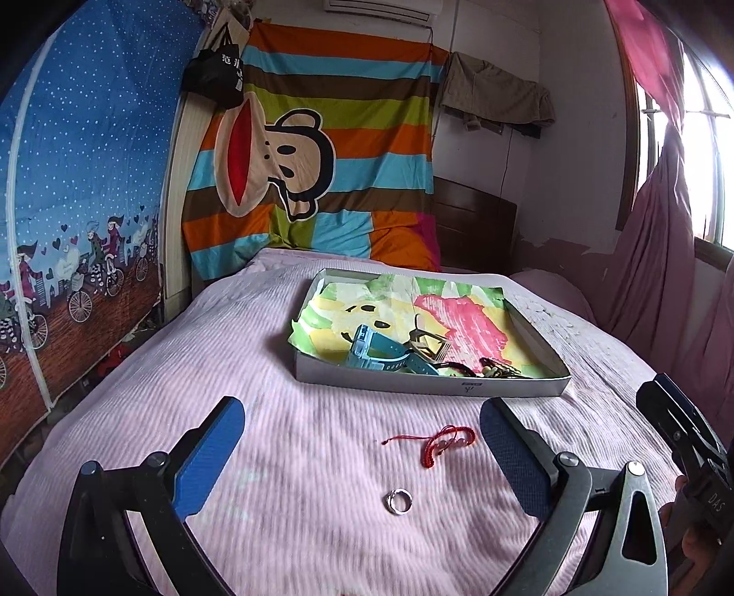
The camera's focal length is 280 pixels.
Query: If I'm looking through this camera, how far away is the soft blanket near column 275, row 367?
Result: 0.260 m or so.
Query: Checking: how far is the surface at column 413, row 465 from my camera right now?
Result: It's roughly 0.209 m from the lens.
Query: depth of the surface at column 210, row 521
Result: About 0.111 m.
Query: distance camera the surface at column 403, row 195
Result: Maybe 1.408 m.
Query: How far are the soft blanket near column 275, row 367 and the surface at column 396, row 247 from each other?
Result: It comes to 1.107 m.
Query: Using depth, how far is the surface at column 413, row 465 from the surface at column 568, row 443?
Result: ~0.185 m
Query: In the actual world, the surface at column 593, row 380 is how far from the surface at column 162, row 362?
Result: Close to 0.552 m.
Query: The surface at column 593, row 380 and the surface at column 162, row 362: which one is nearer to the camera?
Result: That would be the surface at column 162, row 362.
